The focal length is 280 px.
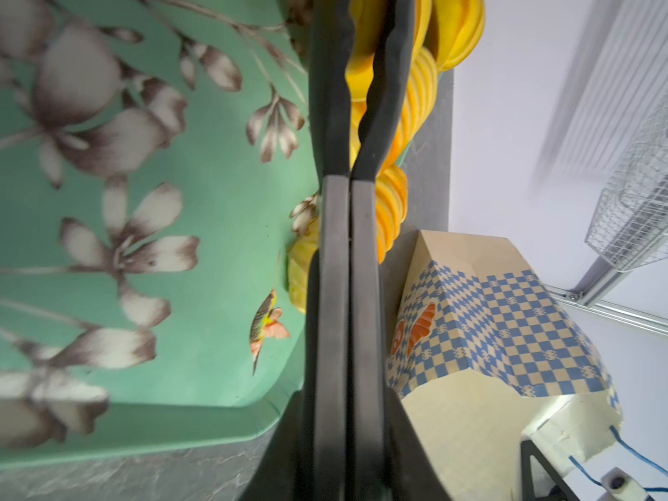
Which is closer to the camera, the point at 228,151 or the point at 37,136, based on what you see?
the point at 37,136

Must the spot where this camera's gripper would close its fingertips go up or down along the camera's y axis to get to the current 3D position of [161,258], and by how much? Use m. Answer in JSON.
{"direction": "up", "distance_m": 0.046}

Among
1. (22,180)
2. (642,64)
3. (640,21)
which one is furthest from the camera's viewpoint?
(642,64)

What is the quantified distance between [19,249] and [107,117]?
0.05 meters

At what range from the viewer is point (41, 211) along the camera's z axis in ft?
0.29

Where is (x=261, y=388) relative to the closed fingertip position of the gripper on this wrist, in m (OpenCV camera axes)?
(-0.055, 0.047, 0.119)

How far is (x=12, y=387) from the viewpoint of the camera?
95 mm

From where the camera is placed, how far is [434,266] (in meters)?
0.41

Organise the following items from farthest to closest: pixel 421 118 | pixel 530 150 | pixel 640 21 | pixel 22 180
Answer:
pixel 530 150 > pixel 640 21 > pixel 421 118 > pixel 22 180

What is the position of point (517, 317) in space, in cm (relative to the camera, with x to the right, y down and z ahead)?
(23.5, 8.0, 35.8)

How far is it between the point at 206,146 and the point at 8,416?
112mm

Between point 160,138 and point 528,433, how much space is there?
0.51 metres

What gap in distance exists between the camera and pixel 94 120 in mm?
93

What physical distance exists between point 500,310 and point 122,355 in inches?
15.89

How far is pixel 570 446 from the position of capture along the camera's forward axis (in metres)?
0.36

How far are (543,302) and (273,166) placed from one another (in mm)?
384

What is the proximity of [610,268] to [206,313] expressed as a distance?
0.91 metres

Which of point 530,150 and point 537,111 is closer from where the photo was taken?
point 537,111

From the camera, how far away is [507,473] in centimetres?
38.7

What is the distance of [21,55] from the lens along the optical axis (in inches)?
3.04

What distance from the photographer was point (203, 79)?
119 mm

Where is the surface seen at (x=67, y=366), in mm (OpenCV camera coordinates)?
(-99, 40, 106)

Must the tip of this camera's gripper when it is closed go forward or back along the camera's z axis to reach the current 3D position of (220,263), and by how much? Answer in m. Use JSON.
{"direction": "forward", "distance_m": 0.057}

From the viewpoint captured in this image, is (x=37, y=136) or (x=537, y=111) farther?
(x=537, y=111)

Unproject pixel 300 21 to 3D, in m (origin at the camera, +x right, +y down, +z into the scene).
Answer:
(-0.018, -0.118, 0.153)

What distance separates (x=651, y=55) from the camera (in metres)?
0.36

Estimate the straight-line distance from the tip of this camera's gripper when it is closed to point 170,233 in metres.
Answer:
0.10
